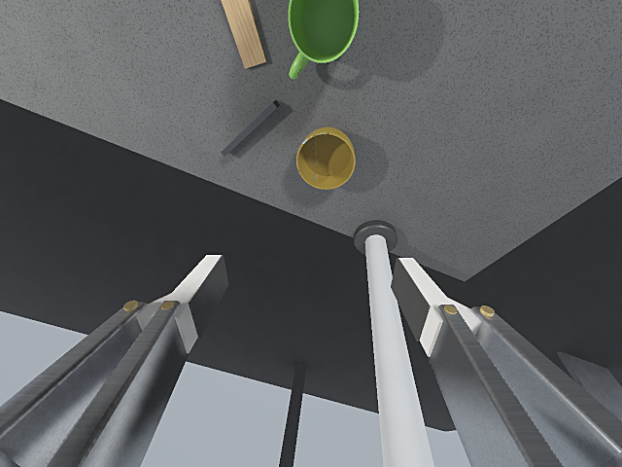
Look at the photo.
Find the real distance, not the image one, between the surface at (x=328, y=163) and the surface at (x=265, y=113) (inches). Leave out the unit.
5.1
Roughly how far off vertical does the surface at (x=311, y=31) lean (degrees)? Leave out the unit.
90
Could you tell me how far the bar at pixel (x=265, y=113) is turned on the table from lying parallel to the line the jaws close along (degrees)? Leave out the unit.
38
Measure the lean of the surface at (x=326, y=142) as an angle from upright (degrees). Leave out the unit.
90
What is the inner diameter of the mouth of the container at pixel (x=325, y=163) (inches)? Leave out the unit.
3.5
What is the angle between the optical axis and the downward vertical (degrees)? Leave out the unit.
41
